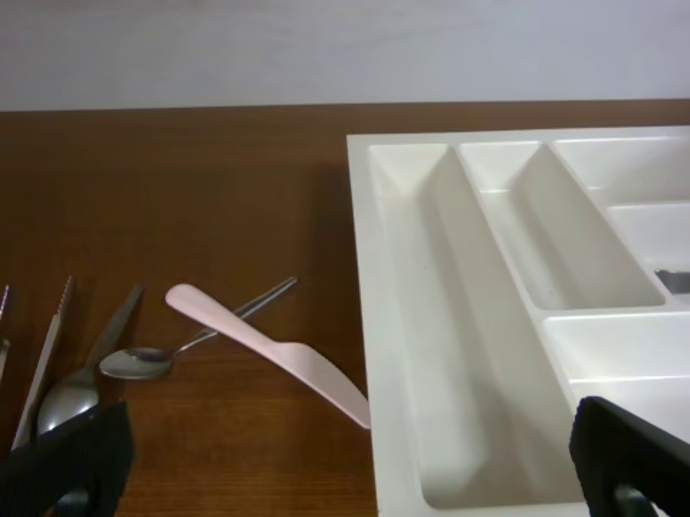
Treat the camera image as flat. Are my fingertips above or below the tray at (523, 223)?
Below
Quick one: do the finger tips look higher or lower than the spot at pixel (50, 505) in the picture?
Higher
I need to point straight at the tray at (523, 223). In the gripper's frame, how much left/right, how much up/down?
14.5 centimeters right, 7.6 centimeters down
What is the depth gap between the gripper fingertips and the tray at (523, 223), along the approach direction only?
30.3 centimeters
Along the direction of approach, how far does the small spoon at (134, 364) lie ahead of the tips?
15.2 centimeters
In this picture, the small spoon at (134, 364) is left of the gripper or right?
Left
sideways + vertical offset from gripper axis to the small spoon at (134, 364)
13.2 centimeters left, 10.7 centimeters down
